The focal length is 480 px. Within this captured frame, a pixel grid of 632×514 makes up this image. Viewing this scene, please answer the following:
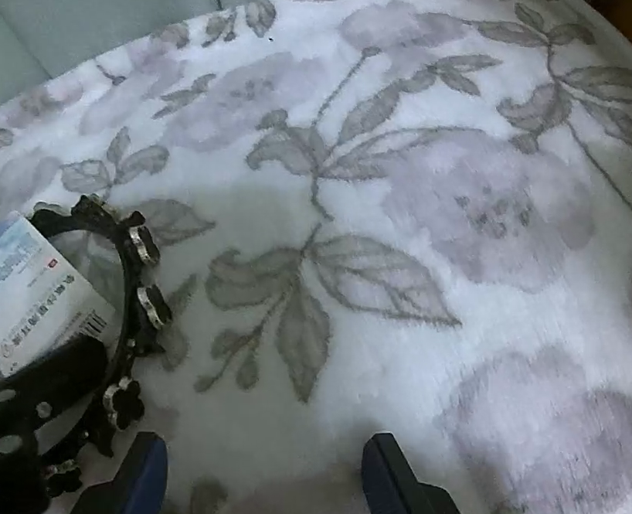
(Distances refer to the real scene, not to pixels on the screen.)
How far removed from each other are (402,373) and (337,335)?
23 mm

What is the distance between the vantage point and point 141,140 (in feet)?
0.691

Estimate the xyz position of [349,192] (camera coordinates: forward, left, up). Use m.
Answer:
(0.164, -0.012, 0.023)

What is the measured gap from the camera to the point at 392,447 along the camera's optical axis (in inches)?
3.91

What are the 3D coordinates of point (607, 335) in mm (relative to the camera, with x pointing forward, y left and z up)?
(118, -85, -19)

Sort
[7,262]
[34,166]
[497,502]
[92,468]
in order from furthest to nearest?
[34,166] > [7,262] > [92,468] > [497,502]

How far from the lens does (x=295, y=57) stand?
0.215m

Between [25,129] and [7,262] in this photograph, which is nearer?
[7,262]

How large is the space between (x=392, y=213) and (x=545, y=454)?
0.088 m

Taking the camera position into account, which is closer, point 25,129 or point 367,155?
point 367,155

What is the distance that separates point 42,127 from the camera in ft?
0.819

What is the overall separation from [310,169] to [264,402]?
8.6 cm

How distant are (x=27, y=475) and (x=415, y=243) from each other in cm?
12.6

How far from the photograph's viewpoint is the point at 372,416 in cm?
12.2

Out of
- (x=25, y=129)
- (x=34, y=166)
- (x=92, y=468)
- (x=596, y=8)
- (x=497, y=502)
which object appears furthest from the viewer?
(x=25, y=129)

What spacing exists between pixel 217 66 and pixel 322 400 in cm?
17.7

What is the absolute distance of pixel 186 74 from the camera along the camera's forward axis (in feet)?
0.757

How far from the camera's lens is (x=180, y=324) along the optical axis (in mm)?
151

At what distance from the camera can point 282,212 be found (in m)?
0.166

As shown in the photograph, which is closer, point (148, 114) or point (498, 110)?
point (498, 110)

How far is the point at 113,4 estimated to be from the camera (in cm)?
21.6

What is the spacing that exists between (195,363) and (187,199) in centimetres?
7.0

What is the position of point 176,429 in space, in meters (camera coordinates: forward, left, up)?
(0.132, 0.042, -0.052)
